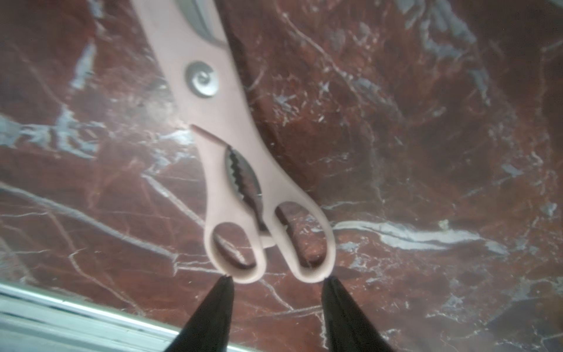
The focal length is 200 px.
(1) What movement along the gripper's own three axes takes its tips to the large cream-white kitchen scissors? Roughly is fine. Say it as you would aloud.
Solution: Thirty-five millimetres left, one hundred millimetres up and twenty-five millimetres forward.
